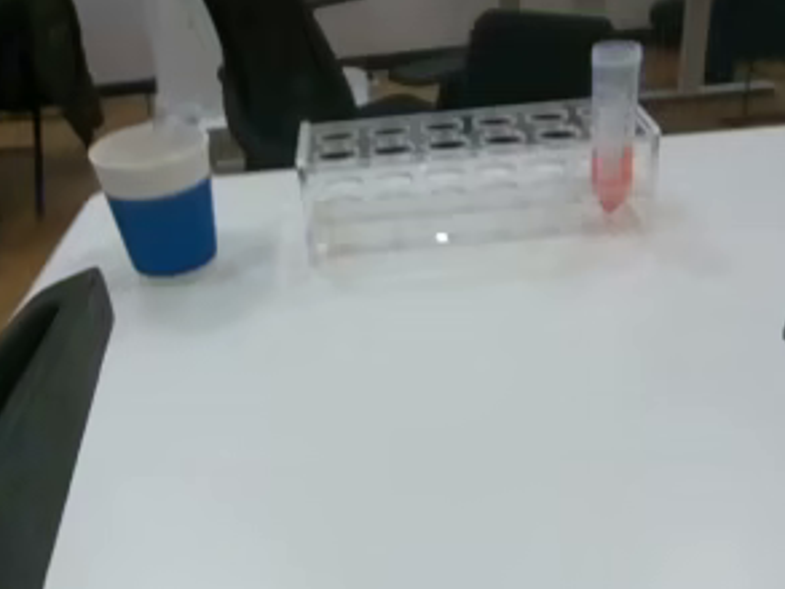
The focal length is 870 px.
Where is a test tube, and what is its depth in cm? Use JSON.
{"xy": [617, 57], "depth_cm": 54.2}
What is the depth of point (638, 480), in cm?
39.5
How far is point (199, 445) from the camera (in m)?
0.44
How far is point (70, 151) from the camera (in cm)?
296.0
